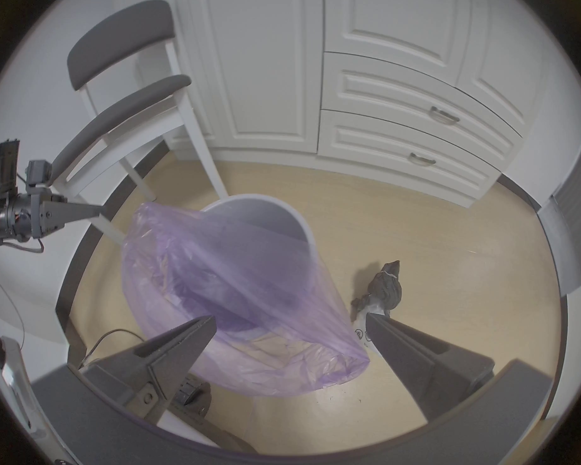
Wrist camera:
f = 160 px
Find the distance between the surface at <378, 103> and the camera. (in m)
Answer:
0.38 meters
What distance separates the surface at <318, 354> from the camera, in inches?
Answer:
7 inches
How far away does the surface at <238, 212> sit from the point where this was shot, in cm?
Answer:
29 centimeters
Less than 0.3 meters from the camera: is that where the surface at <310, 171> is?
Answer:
no
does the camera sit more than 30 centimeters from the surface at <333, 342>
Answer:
no
